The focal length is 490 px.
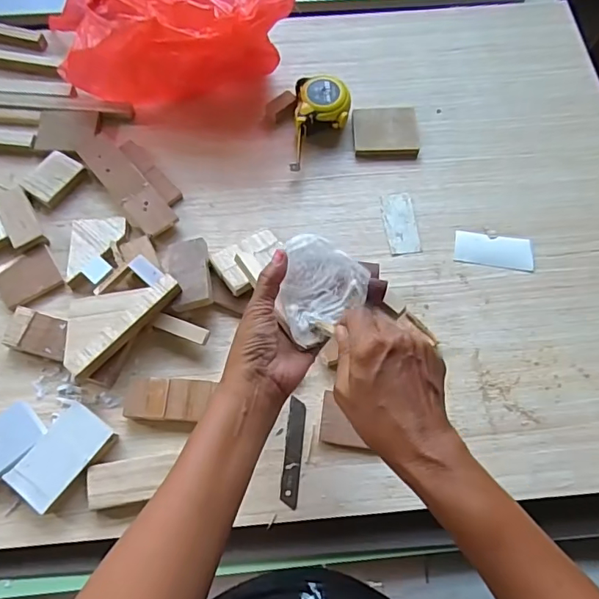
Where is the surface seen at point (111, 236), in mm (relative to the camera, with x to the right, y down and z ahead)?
(-214, -72, 559)

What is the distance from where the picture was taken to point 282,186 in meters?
0.606

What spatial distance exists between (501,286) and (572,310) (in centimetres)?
7.8

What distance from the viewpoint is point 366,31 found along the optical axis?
27.02 inches

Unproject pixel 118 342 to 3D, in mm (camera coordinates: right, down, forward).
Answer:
(-183, 44, 497)

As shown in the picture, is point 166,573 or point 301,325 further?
point 301,325

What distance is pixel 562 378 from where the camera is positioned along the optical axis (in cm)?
51.3

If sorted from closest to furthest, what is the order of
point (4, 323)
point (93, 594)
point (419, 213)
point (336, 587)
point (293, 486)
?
point (93, 594), point (336, 587), point (293, 486), point (4, 323), point (419, 213)

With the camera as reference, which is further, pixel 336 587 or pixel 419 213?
pixel 419 213

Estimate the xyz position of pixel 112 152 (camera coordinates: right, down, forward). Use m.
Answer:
(-0.232, -0.183, 0.609)

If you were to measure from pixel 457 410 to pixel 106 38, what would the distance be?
0.577 meters

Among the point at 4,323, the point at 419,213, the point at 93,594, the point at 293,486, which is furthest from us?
the point at 419,213

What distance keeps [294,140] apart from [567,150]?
1.133 ft

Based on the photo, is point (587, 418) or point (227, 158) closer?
point (587, 418)

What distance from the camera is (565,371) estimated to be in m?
0.516

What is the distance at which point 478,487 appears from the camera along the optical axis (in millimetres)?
295

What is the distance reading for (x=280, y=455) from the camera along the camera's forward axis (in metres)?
0.483

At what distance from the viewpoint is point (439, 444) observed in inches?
11.97

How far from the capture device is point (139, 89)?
64.8 centimetres

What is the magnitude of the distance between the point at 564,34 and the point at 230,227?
1.776 feet

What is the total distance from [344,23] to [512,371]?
20.60 inches

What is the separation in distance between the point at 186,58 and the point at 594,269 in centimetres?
53.1

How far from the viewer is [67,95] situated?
25.55 inches
